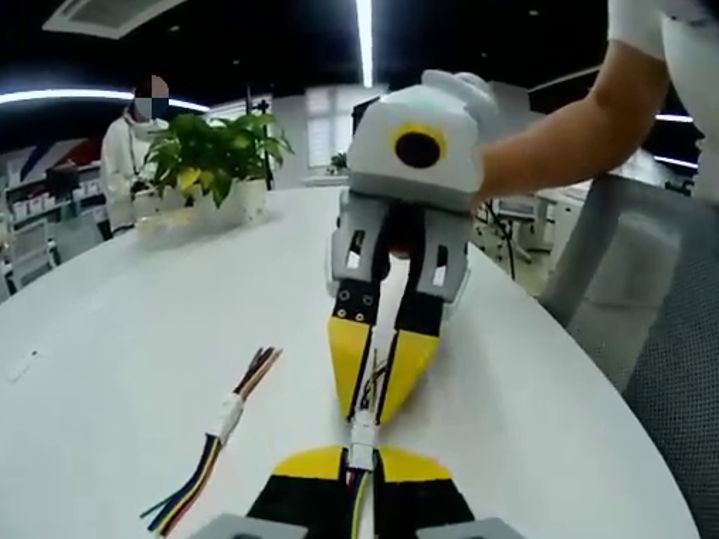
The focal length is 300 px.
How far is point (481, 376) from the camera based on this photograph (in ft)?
0.608

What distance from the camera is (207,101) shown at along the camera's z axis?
4.676 m

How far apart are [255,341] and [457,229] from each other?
0.585ft

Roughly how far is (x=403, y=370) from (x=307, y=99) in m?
5.999

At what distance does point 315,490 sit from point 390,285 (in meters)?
0.276

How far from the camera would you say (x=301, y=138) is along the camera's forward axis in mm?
5213

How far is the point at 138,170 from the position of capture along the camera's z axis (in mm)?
1125

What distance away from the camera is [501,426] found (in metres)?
0.141

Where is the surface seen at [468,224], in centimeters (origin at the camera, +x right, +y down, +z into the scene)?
(6.8, -3.0, 17.9)

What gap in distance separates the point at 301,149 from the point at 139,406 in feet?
18.731

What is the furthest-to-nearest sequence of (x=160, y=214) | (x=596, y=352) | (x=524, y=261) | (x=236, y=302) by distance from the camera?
(x=524, y=261), (x=160, y=214), (x=236, y=302), (x=596, y=352)

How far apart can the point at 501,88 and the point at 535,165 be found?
5.414 m

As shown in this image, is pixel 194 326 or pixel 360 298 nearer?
pixel 360 298

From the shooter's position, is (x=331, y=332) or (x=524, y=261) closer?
(x=331, y=332)

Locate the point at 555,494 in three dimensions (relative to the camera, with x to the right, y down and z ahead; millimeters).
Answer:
(97, 106, 91)

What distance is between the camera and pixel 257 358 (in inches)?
8.21

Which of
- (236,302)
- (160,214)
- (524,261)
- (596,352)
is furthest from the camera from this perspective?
(524,261)

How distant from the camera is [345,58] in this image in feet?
12.981

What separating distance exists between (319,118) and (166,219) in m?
5.302

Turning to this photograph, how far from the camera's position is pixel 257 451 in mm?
130

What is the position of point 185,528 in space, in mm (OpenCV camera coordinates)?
(-82, 114, 79)

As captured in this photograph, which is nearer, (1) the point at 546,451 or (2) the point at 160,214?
(1) the point at 546,451

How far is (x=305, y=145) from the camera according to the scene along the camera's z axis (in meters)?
5.246
